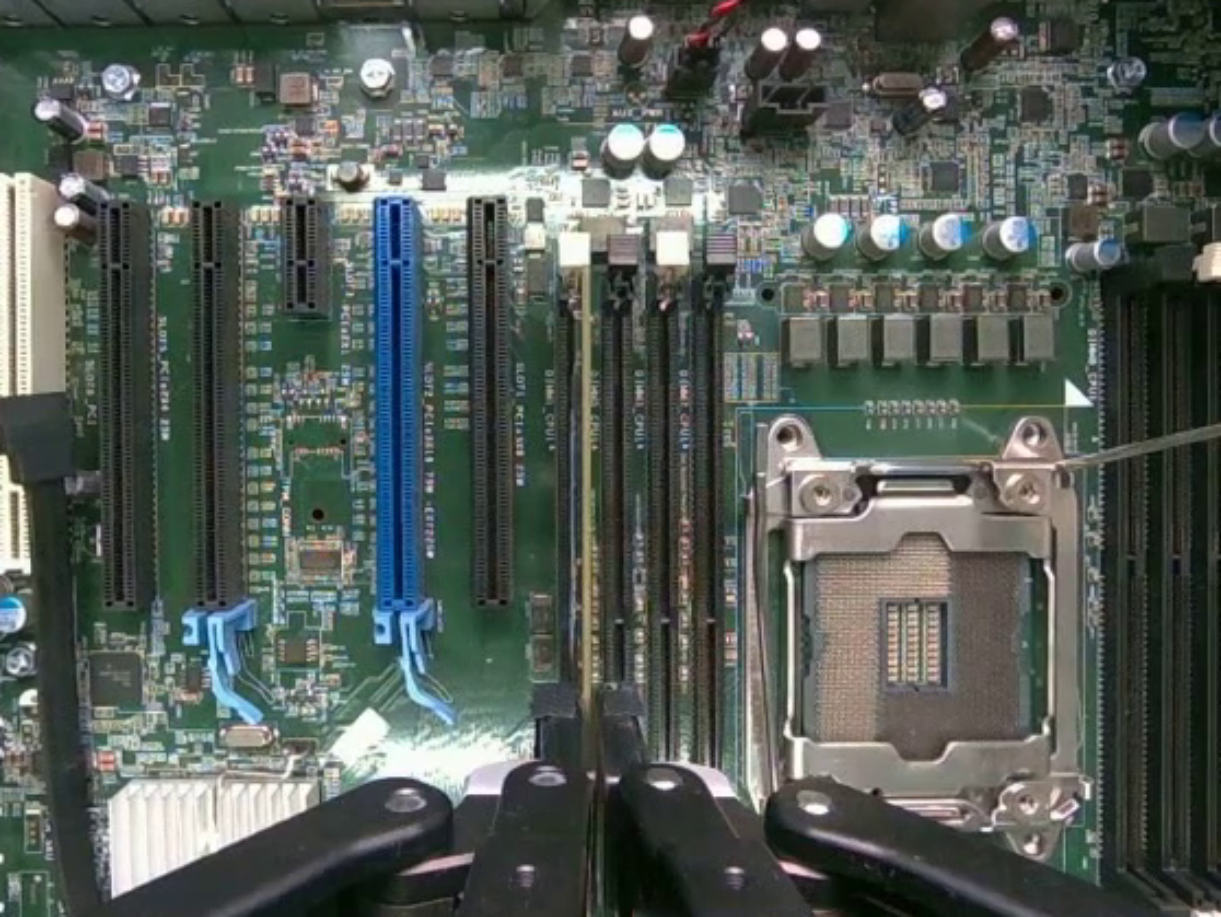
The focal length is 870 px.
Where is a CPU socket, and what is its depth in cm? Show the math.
Location: (915, 581)
Endpoints: (753, 635), (1079, 638)
Apparent size = √((1079 - 753)² + (638 - 635)²) = 326 px
True size ≈ 7.6 cm
Depth = focal length × true size / apparent size = 870 × 7.6 / 326 = 20.3 cm
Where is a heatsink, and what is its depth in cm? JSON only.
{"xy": [171, 823], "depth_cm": 18.8}
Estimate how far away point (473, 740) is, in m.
0.197
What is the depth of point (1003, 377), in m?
0.196
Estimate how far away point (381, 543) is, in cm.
18.8
